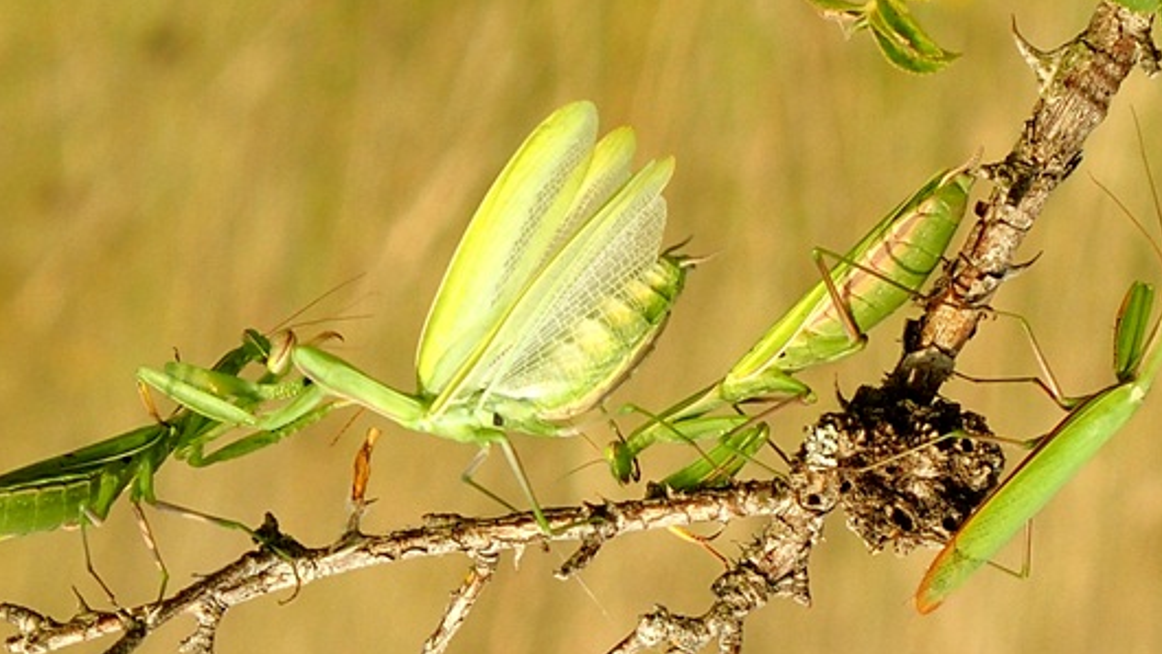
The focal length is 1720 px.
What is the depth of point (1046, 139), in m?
0.219
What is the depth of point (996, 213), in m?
0.223
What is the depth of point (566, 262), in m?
0.221
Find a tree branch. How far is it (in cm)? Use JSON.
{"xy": [836, 468], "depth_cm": 23.0}
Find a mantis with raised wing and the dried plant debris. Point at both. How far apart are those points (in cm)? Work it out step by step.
Mantis with raised wing: at (527, 299), depth ≈ 22.2 cm
Dried plant debris: at (908, 466), depth ≈ 22.8 cm
Offset in the image plane ≈ 5.5 cm
Depth offset = 22.8 - 22.2 = 0.6 cm
Straight-line distance = √(offset in the image plane² + depth offset²) = √(5.5² + 0.6²) = 5.5 cm
